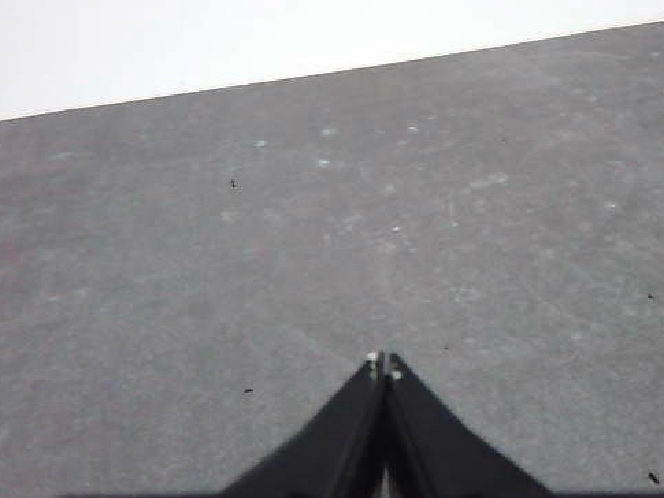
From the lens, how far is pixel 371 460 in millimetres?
110

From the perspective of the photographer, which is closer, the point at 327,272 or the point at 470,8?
the point at 327,272

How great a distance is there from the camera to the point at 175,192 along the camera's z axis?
519 mm

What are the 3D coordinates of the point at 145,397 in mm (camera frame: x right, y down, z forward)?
(-91, 73, 317)

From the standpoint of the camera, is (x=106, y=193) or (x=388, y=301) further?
(x=106, y=193)

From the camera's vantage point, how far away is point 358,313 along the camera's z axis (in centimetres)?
35.2

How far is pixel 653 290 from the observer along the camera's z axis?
33.6cm

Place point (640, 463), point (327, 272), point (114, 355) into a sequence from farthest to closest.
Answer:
point (327, 272) → point (114, 355) → point (640, 463)

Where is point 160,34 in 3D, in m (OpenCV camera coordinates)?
(-0.188, -0.237, 0.710)

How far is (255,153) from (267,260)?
18.6 centimetres

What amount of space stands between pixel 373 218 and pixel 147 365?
7.28 inches

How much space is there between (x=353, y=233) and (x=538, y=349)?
0.163 metres

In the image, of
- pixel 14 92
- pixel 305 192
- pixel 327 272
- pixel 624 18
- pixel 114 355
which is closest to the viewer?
pixel 114 355

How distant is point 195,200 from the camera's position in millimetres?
502

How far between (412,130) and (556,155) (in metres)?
0.140

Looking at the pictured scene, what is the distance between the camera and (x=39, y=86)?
718 mm

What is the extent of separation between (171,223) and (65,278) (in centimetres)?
8.3

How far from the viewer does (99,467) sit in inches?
11.16

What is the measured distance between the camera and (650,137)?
0.507m

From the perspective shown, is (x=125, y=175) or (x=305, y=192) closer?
(x=305, y=192)

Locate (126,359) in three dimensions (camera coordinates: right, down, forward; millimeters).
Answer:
(-109, 59, 344)

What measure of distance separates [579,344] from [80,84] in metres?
0.626

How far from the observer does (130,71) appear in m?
0.725
